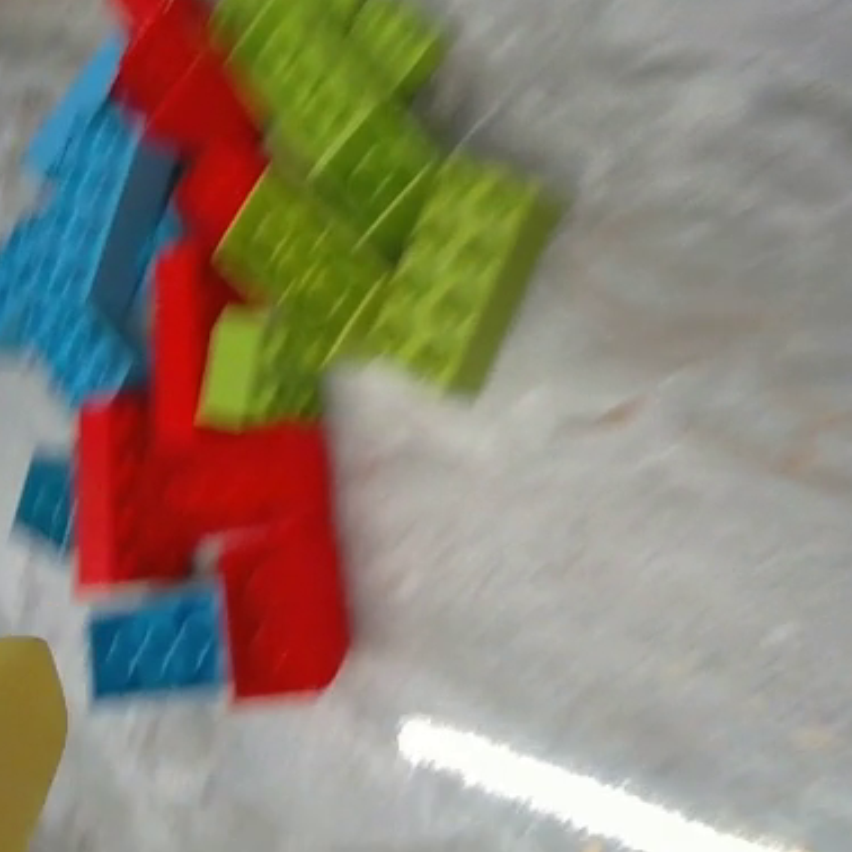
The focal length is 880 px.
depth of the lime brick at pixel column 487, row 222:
25 centimeters
